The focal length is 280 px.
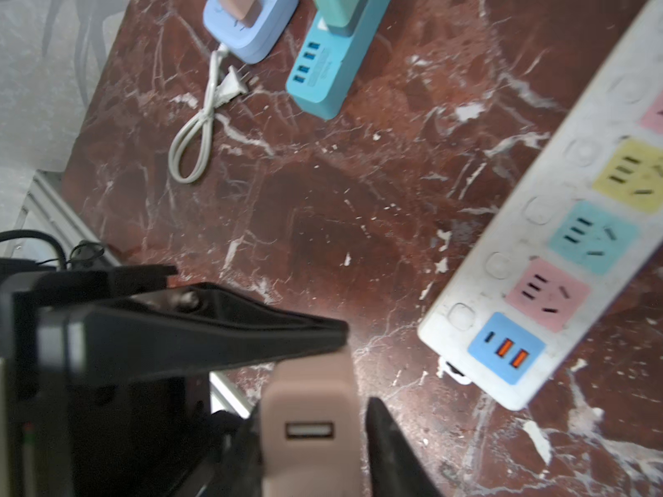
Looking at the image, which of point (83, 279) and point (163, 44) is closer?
point (83, 279)

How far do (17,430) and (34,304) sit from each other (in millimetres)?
35

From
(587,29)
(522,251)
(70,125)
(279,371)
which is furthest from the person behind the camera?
(70,125)

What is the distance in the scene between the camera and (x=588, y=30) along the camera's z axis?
222 mm

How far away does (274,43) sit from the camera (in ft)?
1.05

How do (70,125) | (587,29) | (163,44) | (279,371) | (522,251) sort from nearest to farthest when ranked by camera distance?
(279,371) < (522,251) < (587,29) < (163,44) < (70,125)

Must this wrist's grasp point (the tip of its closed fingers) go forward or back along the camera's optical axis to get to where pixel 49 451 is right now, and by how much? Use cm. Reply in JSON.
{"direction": "back", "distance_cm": 1.8}

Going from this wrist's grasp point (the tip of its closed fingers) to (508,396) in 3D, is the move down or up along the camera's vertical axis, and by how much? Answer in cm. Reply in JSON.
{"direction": "down", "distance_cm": 4.2}

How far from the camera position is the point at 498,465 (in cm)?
22.0

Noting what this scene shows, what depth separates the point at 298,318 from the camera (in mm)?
95

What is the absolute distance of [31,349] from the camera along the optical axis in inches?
3.16

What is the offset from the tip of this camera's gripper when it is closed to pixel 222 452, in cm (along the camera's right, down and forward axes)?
(-4.3, 3.6, 3.1)

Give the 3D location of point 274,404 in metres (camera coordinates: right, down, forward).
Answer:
(-0.015, 0.037, 0.071)

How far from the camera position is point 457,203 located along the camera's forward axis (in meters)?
0.24

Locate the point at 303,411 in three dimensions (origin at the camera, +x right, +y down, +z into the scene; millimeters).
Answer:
(-7, 39, 71)

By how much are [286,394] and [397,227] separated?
0.21 m

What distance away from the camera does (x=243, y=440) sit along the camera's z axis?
0.07 metres

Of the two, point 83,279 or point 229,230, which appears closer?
point 83,279

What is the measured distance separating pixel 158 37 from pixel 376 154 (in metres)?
0.39

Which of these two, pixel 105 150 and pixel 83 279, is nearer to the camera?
pixel 83 279

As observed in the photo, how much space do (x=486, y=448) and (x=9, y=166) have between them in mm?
793

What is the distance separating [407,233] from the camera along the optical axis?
0.840ft

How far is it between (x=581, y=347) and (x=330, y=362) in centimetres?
22.0

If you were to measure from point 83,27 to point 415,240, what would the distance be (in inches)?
25.59

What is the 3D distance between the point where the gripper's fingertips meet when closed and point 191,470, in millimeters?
63

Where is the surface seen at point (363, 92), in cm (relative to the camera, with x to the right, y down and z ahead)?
(3.0, -14.4, 28.1)

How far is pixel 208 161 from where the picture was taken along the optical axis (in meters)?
0.35
